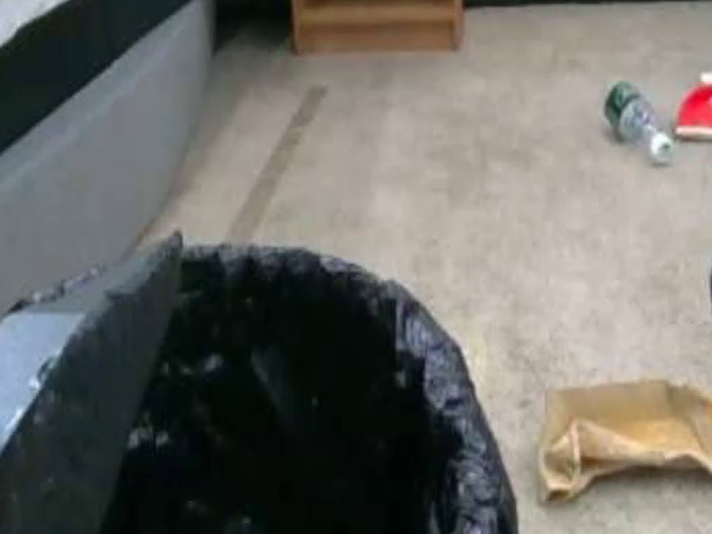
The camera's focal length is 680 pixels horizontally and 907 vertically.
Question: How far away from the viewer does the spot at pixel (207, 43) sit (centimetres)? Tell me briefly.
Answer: The spot at pixel (207, 43) sits 140.7 centimeters from the camera.

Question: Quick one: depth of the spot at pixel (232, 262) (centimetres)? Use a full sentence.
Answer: Relative to the camera, the spot at pixel (232, 262) sits at a depth of 35.9 centimeters.

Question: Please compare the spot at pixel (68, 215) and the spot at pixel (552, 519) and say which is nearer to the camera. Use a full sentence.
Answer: In the comparison between the spot at pixel (68, 215) and the spot at pixel (552, 519), the closer to the camera is the spot at pixel (552, 519).

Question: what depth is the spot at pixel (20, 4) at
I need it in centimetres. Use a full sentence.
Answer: From where the picture was taken, the spot at pixel (20, 4) is about 70.9 centimeters away.

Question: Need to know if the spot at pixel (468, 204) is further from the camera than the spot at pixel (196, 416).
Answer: yes

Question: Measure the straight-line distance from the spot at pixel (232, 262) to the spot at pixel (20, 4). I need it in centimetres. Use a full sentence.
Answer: A string stretched from the spot at pixel (232, 262) to the spot at pixel (20, 4) would measure 49.2 centimeters.

